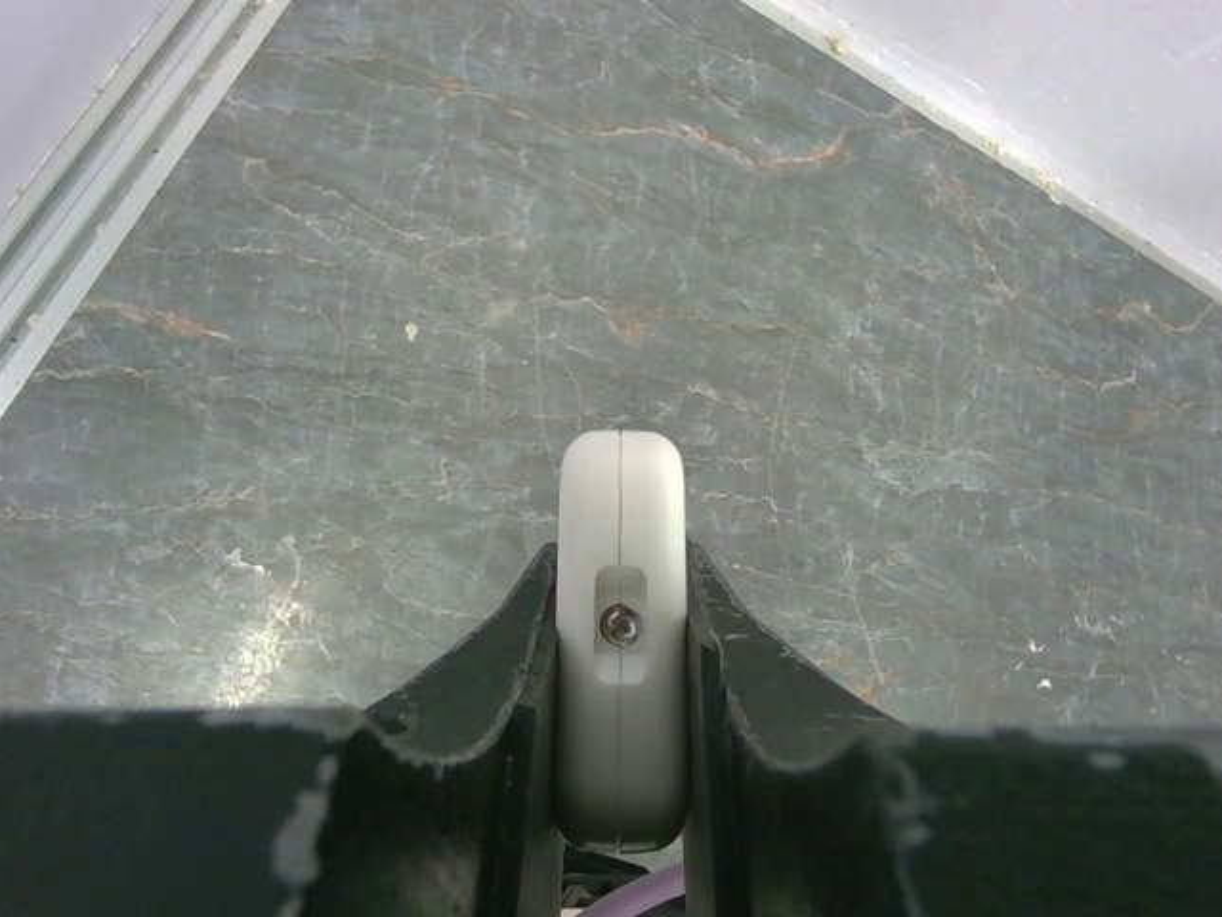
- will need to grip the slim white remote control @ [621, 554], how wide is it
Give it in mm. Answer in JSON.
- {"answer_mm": 17}
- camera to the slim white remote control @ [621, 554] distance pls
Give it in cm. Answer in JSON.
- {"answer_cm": 10.9}
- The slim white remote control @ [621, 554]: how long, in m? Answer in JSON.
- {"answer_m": 0.054}
